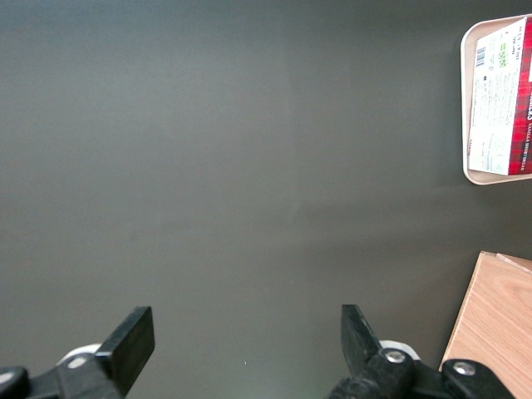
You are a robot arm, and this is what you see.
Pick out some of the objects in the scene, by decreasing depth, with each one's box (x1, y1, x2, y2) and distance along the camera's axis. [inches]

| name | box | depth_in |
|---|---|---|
| light wooden box | [443, 252, 532, 399] | 20.7 |
| beige plastic tray | [461, 14, 532, 185] | 19.5 |
| red and white box | [468, 17, 532, 175] | 17.8 |

